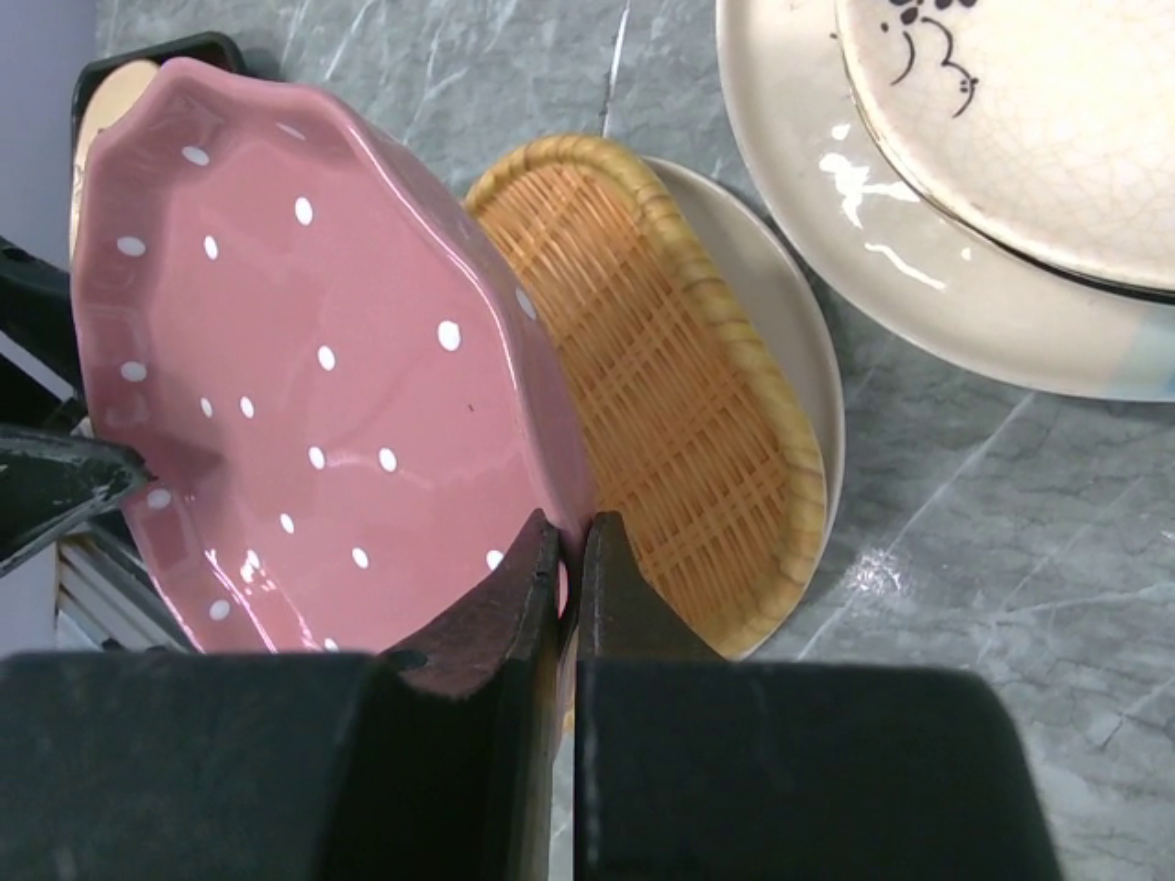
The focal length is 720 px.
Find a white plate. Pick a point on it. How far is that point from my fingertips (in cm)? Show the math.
Where the fingertips would meet: pixel (575, 526), depth ≈ 14.9 cm
White plate: pixel (1021, 325), depth ≈ 16.6 cm
Forward = object depth - fingertip depth = 16.6 - 14.9 = 1.7 cm
Right of the fingertips ≈ 10.2 cm
Down from the fingertips ≈ -4.4 cm
Distance = √(forward² + right² + down²) = √(1.7² + 10.2² + (-4.4)²) = 11.2 cm
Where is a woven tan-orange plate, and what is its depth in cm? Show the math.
Pixel: (704, 450)
Edges: (518, 151), (792, 607)
Apparent size = √((792 - 518)² + (607 - 151)²) = 532 px
Actual size ≈ 18.6 cm
Distance from the camera = focal length · actual size / apparent size = 720 · 18.6 / 532 = 25.2 cm
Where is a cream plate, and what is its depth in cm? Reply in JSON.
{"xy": [1038, 145], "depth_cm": 13.6}
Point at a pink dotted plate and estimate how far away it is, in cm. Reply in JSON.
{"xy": [316, 349], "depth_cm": 17.8}
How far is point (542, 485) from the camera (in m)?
0.13
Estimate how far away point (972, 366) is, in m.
0.17
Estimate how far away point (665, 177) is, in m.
0.26
